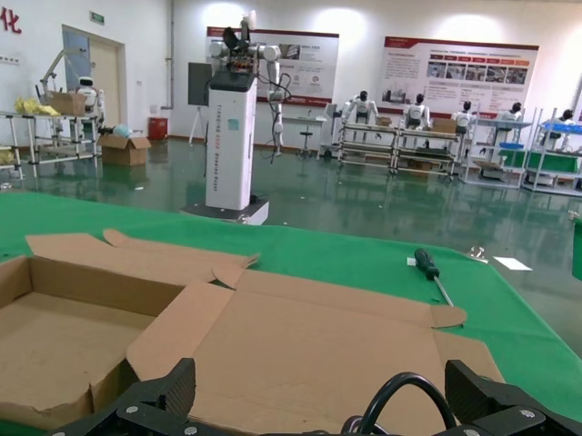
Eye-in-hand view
- Is pixel <537, 226> less than 6 ft out from the lens? Return a boolean.
= false
- What's the depth of pixel <309, 282> in this frame? Use feet. Just the number.
= 1.8
- What distance separates pixel <569, 215> from the camera? Use feet. Just the number.
= 14.4
- How far does pixel <563, 207> lie from the point of view of this shot? Use feet. Just the number.
= 15.6
- Which object, pixel <132, 79> or pixel <562, 167>, has more distance to the camera?
= pixel <132, 79>
- What is the direct line distance between pixel <309, 282> and pixel <302, 239>? Use feet. Just the number.
= 0.8
